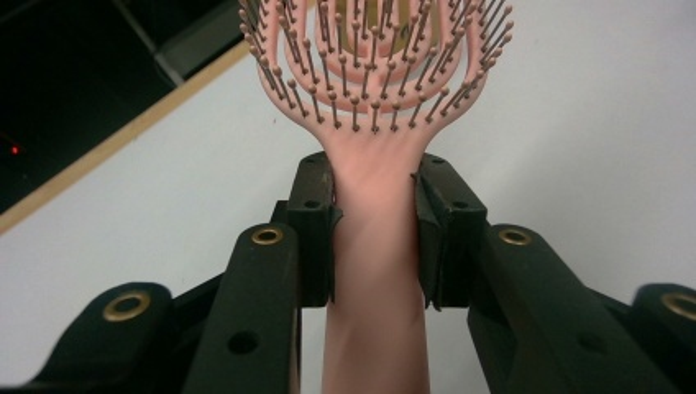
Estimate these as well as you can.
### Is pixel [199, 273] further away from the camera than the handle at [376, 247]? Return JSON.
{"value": true}

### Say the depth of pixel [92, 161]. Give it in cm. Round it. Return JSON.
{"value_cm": 40}

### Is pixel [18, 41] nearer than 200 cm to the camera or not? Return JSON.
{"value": true}

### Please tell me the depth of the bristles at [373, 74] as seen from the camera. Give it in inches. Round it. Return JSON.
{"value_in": 4}

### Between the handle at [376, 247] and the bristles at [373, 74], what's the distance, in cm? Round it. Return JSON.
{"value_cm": 5}

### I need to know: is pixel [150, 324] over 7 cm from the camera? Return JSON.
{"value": false}

